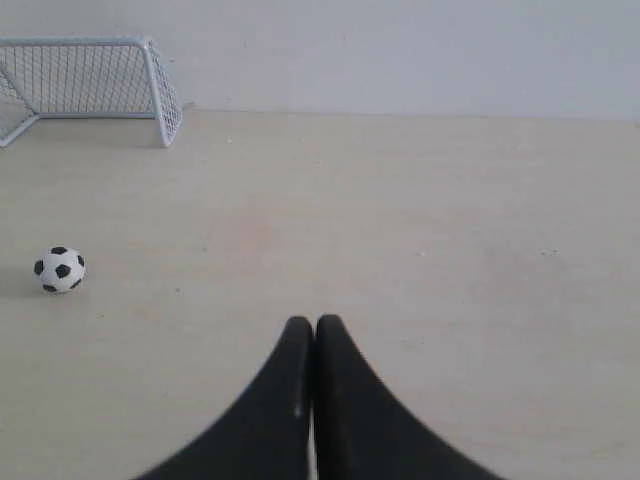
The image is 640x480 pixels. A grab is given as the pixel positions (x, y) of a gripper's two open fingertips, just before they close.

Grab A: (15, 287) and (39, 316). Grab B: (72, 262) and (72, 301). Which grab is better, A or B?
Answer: B

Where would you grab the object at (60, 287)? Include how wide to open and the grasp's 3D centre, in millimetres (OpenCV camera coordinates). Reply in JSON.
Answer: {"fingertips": [[23, 287], [100, 283]], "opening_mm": 57, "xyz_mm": [-196, 51, 381]}

